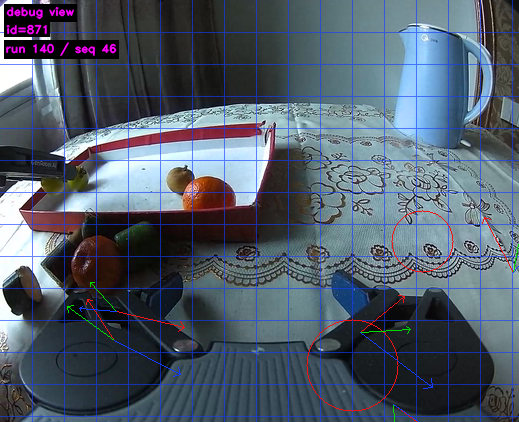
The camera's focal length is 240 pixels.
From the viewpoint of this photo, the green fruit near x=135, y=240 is 16 cm away.
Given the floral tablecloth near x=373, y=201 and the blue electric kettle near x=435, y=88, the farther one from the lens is the blue electric kettle.
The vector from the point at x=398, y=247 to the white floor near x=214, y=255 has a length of 15 cm.
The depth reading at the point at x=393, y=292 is 8 cm.
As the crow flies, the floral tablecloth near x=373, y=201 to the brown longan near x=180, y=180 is 19 cm.
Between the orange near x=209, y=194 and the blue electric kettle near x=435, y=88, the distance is 41 cm.
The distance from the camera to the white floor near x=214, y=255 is 18 cm.
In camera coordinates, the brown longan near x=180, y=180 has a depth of 24 cm.
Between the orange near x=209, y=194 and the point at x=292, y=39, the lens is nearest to the orange near x=209, y=194.
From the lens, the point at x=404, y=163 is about 28 cm away.
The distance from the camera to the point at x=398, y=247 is 17 cm.
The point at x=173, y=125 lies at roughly 46 cm from the camera.
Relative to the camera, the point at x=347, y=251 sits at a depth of 17 cm.
